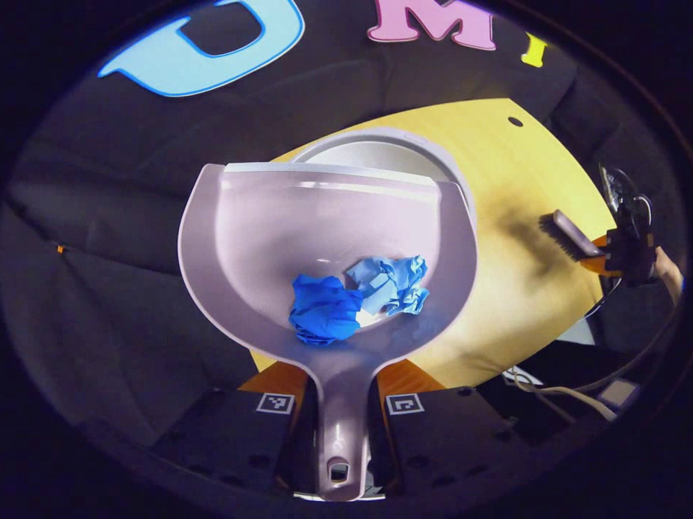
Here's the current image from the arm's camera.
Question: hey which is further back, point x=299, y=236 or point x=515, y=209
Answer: Point x=515, y=209, it's more distant.

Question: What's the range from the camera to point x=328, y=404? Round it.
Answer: Point x=328, y=404 sits about 9 centimeters away.

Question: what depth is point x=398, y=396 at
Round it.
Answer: 8 centimeters from the camera.

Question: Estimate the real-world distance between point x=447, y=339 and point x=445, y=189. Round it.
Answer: That's roughly 45 centimeters.

